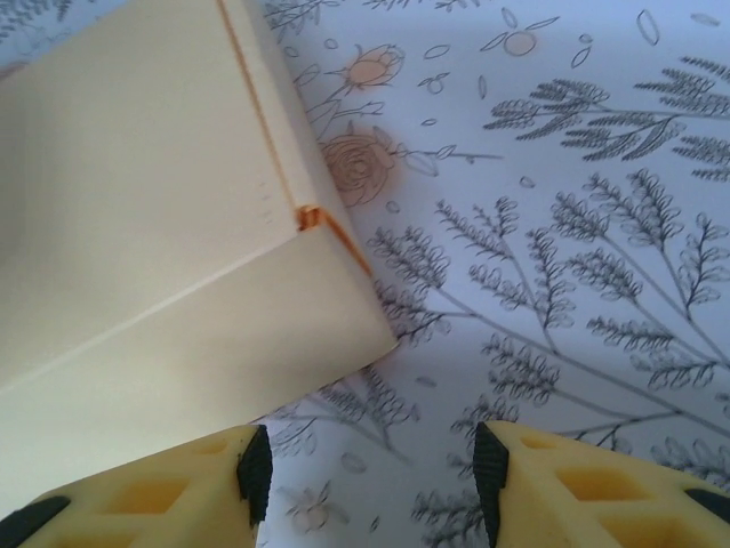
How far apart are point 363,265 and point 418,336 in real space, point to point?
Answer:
23 mm.
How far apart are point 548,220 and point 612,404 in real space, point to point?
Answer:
47 mm.
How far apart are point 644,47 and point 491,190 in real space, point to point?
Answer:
60 mm.
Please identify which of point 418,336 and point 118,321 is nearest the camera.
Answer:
Point 118,321.
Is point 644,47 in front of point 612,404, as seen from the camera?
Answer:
No.
